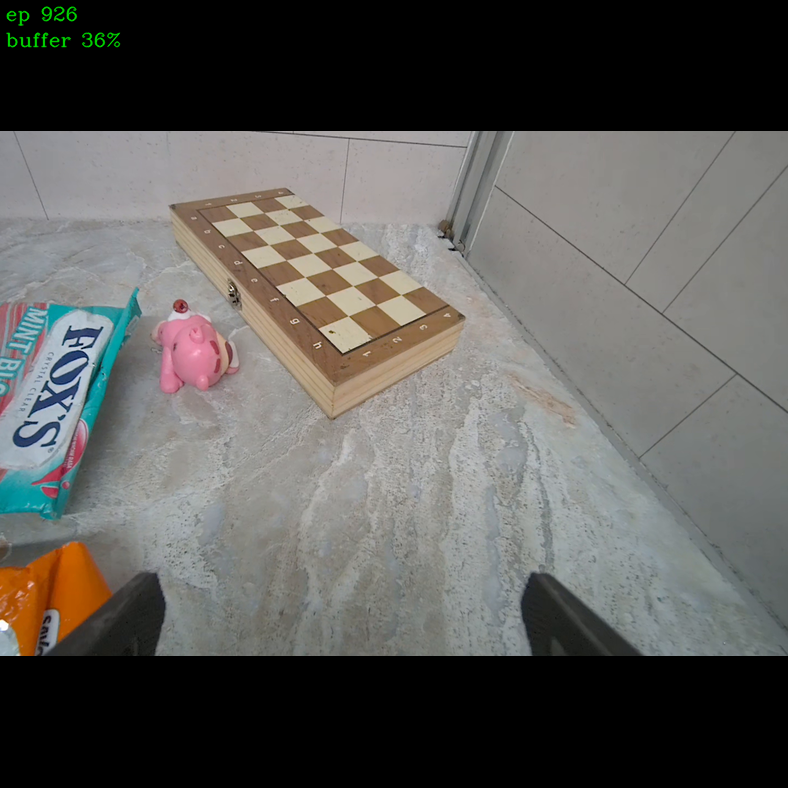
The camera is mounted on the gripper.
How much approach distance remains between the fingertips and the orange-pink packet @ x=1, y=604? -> Roughly 2.5 cm ahead of the tips.
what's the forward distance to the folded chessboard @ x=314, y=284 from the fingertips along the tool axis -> It's 21.8 cm.
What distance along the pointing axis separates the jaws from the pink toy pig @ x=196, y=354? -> That'd be 13.8 cm.
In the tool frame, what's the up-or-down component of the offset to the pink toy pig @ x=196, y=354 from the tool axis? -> Roughly 0.4 cm up.
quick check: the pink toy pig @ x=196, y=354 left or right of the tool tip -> The pink toy pig @ x=196, y=354? left.
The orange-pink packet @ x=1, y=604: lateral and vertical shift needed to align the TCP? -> Shift 12.1 cm left and 3.9 cm down.
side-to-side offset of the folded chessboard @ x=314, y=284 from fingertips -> Estimate: 1.5 cm left.
